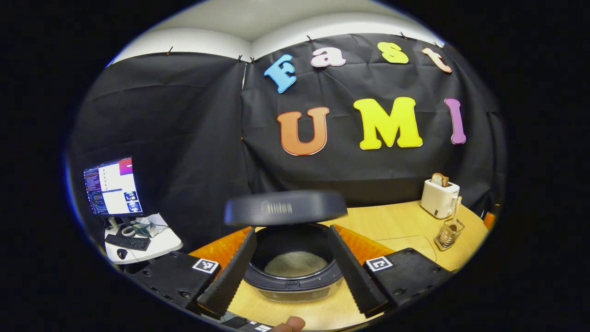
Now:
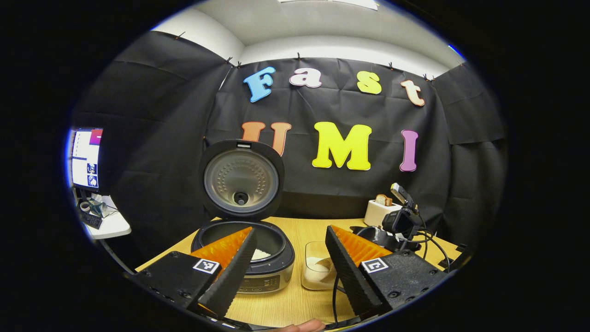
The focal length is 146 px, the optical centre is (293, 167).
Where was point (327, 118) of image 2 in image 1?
[365, 95]
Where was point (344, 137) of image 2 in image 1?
[388, 113]
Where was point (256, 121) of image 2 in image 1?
[291, 112]
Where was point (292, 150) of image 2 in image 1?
[336, 134]
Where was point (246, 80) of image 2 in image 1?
[266, 73]
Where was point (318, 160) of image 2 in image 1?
[366, 141]
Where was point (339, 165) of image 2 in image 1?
[389, 144]
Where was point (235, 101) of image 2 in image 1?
[263, 96]
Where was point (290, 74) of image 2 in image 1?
[310, 57]
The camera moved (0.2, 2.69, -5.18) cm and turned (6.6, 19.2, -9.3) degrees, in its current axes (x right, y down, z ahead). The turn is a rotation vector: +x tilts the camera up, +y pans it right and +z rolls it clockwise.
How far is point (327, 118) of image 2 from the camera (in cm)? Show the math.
Match in image 1: (365, 95)
Lens distortion: too large to triangulate
Depth ≈ 82.1 cm
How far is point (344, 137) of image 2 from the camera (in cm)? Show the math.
Match in image 1: (388, 113)
Lens distortion: too large to triangulate
Depth ≈ 79.9 cm
